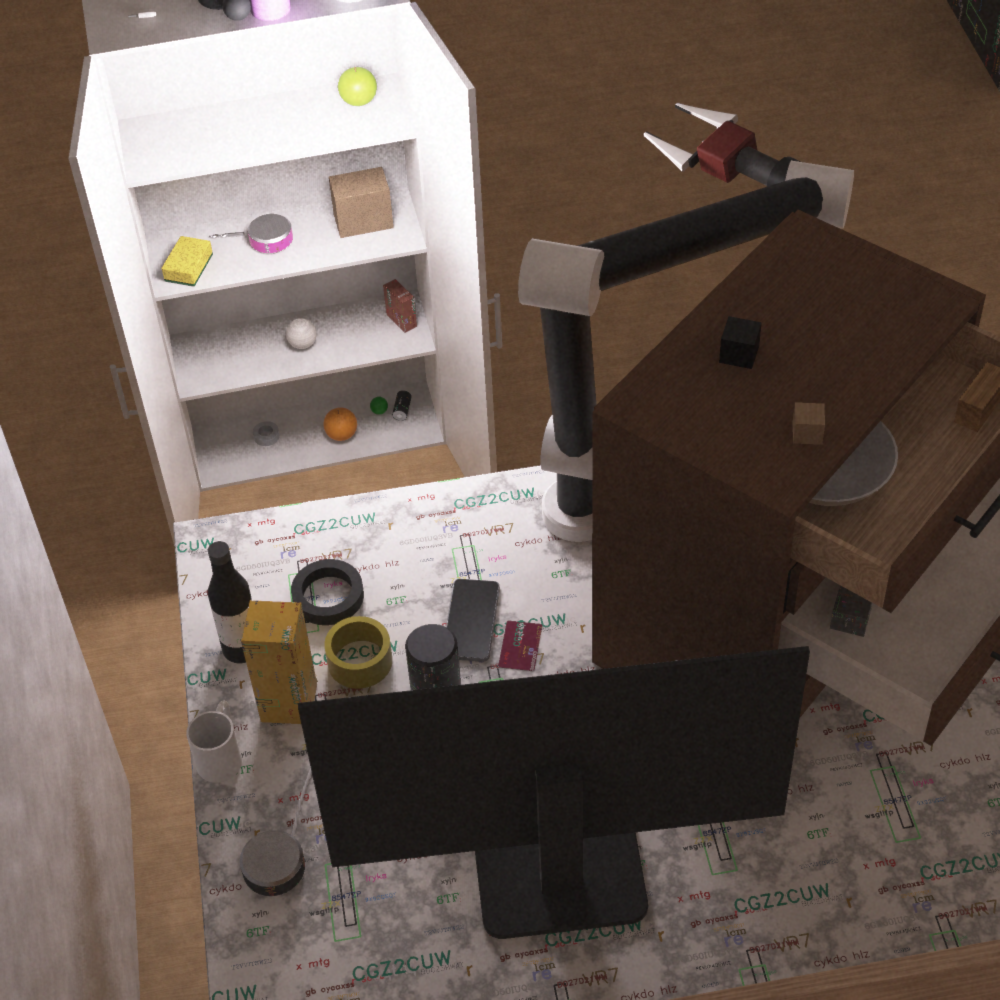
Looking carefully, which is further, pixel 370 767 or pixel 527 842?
pixel 527 842

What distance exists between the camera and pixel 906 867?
244.6 centimetres

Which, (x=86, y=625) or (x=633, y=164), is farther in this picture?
(x=633, y=164)

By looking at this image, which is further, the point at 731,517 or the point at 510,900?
the point at 510,900

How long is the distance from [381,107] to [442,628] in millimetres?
1208

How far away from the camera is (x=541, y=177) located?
4.534 m

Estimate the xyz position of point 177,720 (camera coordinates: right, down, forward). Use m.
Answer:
(-0.621, 0.425, 3.524)

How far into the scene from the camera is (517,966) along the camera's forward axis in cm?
237.4

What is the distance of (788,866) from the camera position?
8.048 feet

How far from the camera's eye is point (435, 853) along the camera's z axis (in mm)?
2371

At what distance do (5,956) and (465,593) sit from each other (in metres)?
0.894

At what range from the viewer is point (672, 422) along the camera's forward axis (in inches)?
88.92

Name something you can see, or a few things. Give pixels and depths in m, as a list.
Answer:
- can (272, 863): 2.445 m
- block (808, 423): 2.201 m

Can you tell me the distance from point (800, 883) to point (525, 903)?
36.7 centimetres

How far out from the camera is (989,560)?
8.173ft

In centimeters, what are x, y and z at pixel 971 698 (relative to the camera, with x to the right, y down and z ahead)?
(67.4, 28.4, 261.6)

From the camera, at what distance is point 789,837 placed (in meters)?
2.482

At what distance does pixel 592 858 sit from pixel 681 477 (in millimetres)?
563
